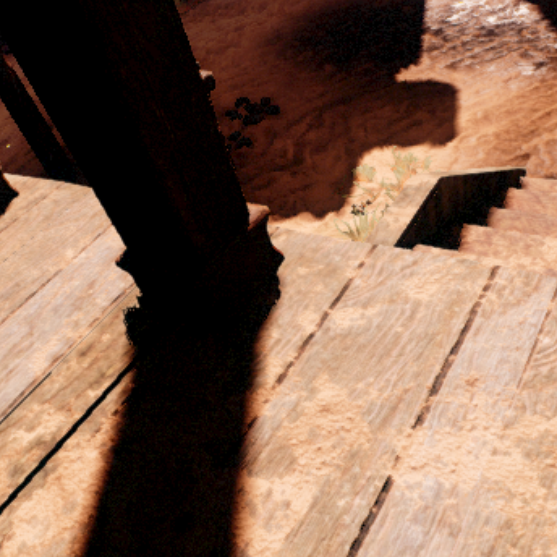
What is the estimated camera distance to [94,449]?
135 centimetres

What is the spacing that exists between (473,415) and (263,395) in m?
0.51

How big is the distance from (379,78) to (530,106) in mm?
1462

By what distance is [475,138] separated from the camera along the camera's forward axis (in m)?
3.74

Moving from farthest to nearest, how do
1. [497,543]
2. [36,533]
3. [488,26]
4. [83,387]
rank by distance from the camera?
[488,26], [83,387], [36,533], [497,543]

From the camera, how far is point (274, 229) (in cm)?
187

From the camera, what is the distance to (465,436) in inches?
44.0

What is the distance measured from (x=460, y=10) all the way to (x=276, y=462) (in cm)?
566

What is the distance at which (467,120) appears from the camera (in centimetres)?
392

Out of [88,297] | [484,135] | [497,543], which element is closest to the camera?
[497,543]

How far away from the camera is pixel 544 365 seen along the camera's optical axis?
1199 mm

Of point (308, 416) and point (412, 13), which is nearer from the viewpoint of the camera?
point (308, 416)

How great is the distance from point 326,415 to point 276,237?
770 millimetres

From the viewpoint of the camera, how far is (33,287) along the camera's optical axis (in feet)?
6.46

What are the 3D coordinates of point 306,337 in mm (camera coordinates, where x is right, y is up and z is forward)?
(76, -168, 1446)

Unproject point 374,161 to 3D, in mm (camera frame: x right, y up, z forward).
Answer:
(692, 845, 3828)

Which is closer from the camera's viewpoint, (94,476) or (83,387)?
(94,476)

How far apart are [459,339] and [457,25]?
16.3ft

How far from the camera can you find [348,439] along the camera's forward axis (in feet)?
3.86

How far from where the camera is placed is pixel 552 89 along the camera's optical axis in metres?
3.94

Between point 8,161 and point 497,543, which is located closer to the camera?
point 497,543

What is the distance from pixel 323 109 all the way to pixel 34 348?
3675mm

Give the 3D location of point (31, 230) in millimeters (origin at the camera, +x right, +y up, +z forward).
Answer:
(-1116, 211, 2303)
